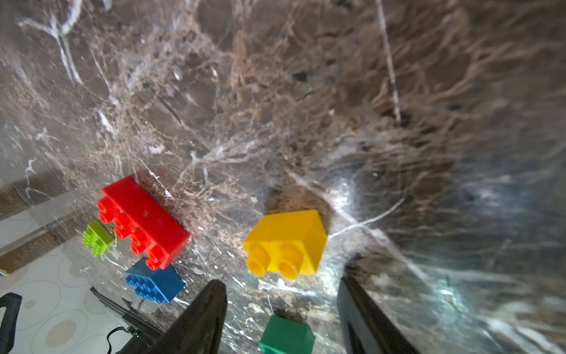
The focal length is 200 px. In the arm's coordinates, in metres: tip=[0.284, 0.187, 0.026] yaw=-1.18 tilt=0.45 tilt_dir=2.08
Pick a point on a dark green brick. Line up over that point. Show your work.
Dark green brick: at (286, 335)
Going straight down, the gripper lands at: (297, 259)
Offset right in the image ≈ -0.002 m
Offset up in the image ≈ -0.063 m
Image right, in the arm's axes = (cos(yaw), sin(yaw)) = (cos(-1.18), sin(-1.18)) = (0.381, -0.925)
Image up, in the arm's axes = (-sin(yaw), cos(yaw)) = (0.925, 0.381)
Move = offset right * image right + offset up * image up = -0.002 * (0.381, -0.925) + (-0.063) * (0.925, 0.381) = (-0.059, -0.022) m
Target = tip + move = (0.284, 0.187) + (-0.059, -0.022) = (0.225, 0.165) m
Distance to move = sqrt((-0.059)^2 + (-0.022)^2) = 0.063 m
Lined up before the move (within 0.02 m)? 0.063 >= 0.02, so no
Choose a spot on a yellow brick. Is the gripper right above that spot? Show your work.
Yellow brick: at (286, 242)
Going straight down, the gripper lands at: (297, 259)
Offset right in the image ≈ 0.001 m
Offset up in the image ≈ 0.029 m
Image right, in the arm's axes = (cos(yaw), sin(yaw)) = (cos(-1.18), sin(-1.18)) = (0.381, -0.925)
Image up, in the arm's axes = (-sin(yaw), cos(yaw)) = (0.925, 0.381)
Move = offset right * image right + offset up * image up = 0.001 * (0.381, -0.925) + 0.029 * (0.925, 0.381) = (0.027, 0.010) m
Target = tip + move = (0.284, 0.187) + (0.027, 0.010) = (0.311, 0.197) m
Distance to move = sqrt(0.027^2 + 0.010^2) = 0.029 m
Lined up (within 0.02 m)? 0.029 >= 0.02, so no
